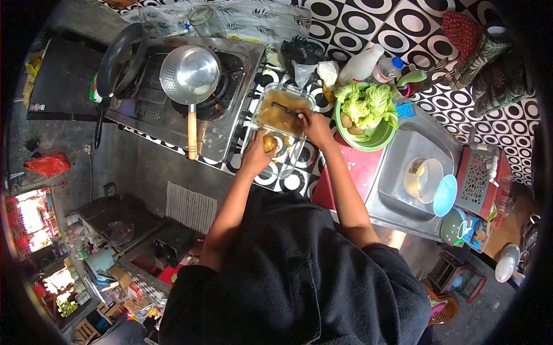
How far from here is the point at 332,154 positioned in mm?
435

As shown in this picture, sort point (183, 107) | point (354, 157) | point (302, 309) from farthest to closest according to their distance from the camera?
1. point (354, 157)
2. point (183, 107)
3. point (302, 309)

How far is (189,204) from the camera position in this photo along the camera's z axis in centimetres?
148.7

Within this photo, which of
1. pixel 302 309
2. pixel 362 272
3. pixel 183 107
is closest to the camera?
pixel 302 309

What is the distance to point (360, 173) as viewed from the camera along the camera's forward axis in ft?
1.871

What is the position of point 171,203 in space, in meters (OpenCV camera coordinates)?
(-1.013, 0.353, 1.491)

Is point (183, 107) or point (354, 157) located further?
point (354, 157)

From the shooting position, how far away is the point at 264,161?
0.481m

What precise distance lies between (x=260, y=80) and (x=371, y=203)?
59.2cm

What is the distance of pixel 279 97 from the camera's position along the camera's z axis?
55.0 centimetres

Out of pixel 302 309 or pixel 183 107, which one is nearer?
pixel 302 309

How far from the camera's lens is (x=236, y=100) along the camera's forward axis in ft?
1.522

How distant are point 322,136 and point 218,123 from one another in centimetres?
28.7

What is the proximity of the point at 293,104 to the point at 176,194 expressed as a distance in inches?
56.55

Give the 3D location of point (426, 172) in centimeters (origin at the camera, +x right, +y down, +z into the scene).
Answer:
(62.0, 2.1, 53.3)

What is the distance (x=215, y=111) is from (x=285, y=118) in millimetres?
223

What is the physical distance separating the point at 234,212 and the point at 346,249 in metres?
0.271

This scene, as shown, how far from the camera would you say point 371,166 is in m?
0.565

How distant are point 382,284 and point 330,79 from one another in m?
0.569

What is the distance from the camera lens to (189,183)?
4.777 ft

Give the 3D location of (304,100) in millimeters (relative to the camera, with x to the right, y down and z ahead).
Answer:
(96, -222, 557)

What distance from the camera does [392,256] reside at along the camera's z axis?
0.794ft
